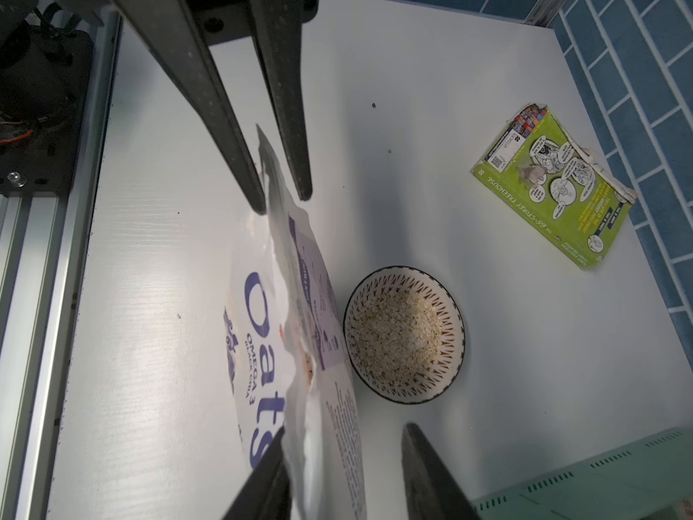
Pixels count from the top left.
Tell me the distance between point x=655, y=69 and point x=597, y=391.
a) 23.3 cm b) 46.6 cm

b

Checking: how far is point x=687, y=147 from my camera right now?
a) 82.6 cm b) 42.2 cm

b

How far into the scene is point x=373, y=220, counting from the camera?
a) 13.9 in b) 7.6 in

a

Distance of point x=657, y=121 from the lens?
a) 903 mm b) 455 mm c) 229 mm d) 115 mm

b

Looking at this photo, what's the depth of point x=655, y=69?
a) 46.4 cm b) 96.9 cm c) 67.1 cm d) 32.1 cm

a

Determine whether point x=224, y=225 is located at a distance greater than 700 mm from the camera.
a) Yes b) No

b

